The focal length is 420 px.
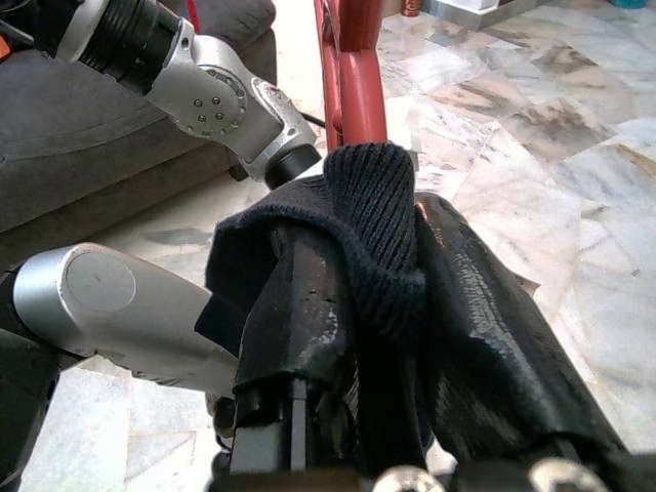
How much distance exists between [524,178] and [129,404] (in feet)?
4.148

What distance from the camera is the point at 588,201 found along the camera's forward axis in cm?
125.2

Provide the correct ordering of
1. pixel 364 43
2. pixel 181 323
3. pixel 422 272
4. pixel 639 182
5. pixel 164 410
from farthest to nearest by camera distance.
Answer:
pixel 639 182 > pixel 164 410 > pixel 181 323 > pixel 364 43 > pixel 422 272

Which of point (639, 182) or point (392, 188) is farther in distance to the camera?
point (639, 182)

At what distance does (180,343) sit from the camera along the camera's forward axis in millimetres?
353

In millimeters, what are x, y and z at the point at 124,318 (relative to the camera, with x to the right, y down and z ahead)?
(-153, 57, 318)

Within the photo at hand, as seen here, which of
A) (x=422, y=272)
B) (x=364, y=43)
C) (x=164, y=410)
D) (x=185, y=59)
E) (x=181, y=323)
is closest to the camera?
(x=422, y=272)

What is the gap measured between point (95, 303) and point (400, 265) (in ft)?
0.994

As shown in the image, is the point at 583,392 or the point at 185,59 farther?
the point at 185,59

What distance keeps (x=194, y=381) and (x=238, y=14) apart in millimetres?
901

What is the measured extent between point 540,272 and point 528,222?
175 millimetres

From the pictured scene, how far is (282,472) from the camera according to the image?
0.197 ft

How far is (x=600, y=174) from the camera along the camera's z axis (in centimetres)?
133.2

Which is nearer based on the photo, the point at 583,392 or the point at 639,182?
the point at 583,392

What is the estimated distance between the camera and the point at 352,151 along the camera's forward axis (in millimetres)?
72

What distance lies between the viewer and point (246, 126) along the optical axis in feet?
0.983

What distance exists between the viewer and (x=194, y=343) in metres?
0.360

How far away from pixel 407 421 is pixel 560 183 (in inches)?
56.77

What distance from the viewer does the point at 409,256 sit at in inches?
2.60

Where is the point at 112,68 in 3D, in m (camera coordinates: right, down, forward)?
(-0.128, -0.104, 0.250)

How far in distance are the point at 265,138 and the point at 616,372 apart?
0.972 m

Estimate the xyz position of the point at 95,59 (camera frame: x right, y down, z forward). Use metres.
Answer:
(-0.134, -0.107, 0.245)

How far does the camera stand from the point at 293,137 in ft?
1.025
